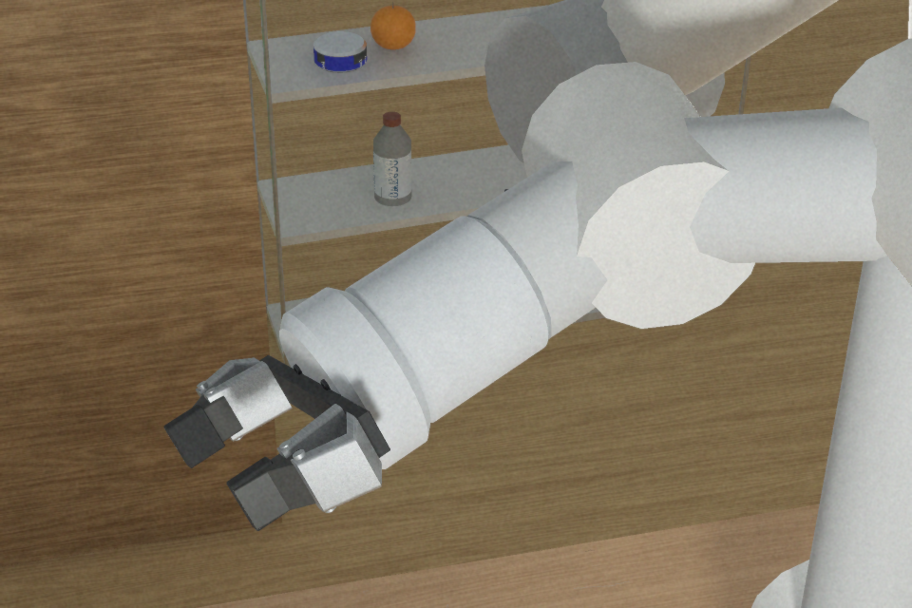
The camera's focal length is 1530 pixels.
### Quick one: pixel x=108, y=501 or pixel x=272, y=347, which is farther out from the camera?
pixel x=272, y=347

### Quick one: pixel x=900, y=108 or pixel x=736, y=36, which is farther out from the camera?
pixel x=736, y=36

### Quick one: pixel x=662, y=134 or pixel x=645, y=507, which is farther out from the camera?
pixel x=645, y=507

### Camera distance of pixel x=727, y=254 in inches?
24.1 inches

